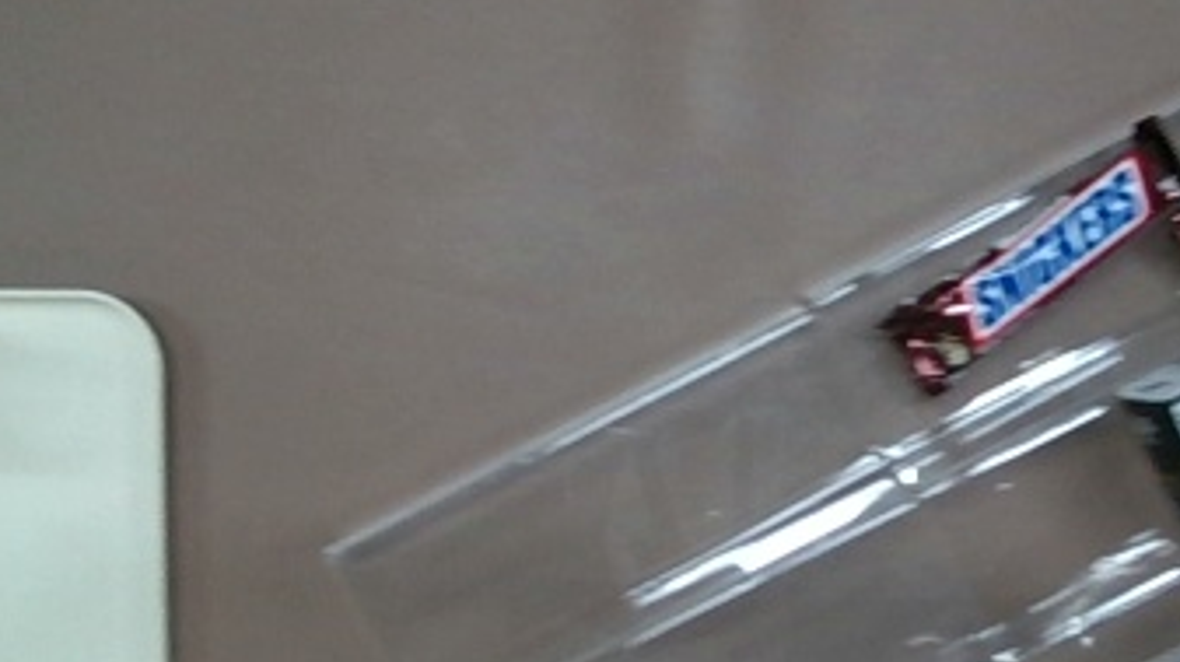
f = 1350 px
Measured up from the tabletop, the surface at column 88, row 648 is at 0.0 cm.
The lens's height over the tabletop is 59.5 cm.
